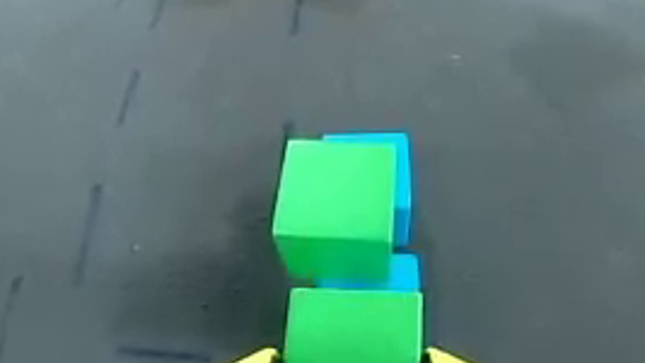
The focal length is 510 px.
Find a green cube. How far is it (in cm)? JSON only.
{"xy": [351, 349], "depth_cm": 10.4}
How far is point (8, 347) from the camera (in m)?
0.164
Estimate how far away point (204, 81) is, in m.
0.240
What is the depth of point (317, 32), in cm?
25.5
